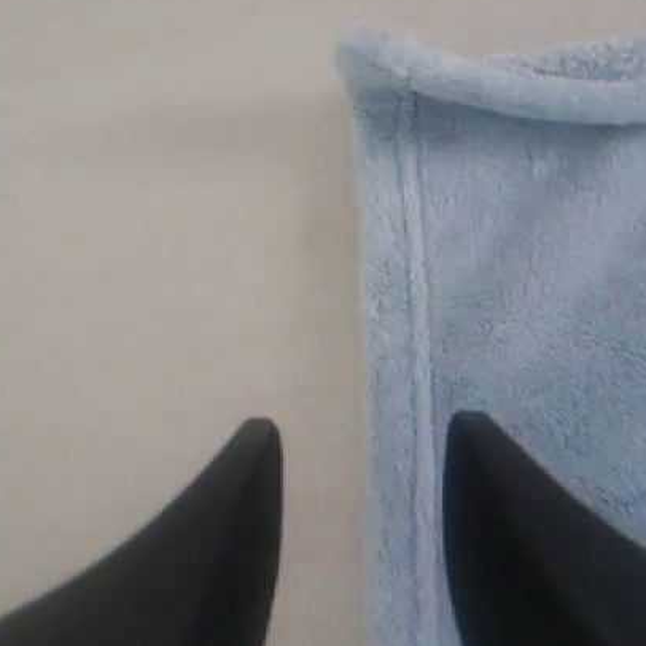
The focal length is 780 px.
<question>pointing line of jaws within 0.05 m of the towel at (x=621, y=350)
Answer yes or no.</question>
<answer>no</answer>
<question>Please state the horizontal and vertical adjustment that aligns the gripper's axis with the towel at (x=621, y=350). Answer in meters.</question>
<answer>right: 0.077 m, down: 0.028 m</answer>
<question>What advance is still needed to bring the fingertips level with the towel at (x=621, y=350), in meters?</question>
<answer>roughly 0.119 m</answer>
